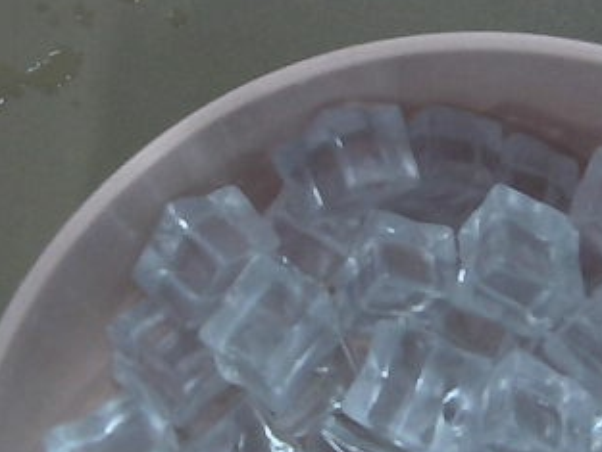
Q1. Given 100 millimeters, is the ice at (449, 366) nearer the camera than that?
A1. No.

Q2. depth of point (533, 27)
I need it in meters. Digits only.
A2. 0.252

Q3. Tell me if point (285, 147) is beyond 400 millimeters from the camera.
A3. No.

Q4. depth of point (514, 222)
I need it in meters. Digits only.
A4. 0.198

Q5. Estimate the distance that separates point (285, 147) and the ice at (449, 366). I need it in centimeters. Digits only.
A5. 6.1

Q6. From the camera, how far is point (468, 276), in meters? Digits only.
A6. 0.200

